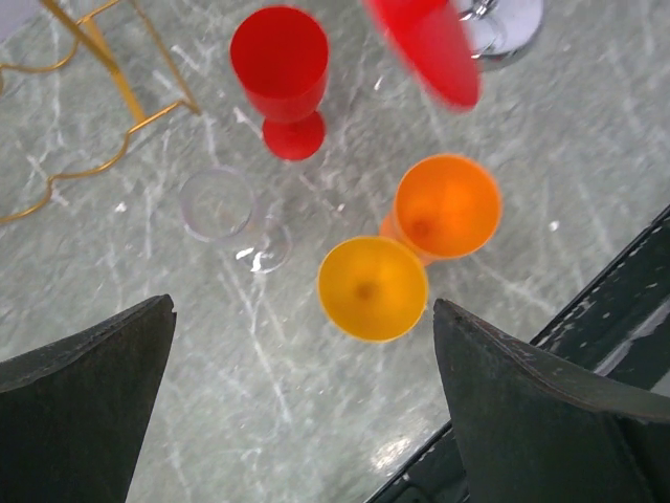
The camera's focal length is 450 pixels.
closer to the fingers: the gold rack seen at x=74, y=26 or the red goblet seen at x=278, y=42
Answer: red goblet
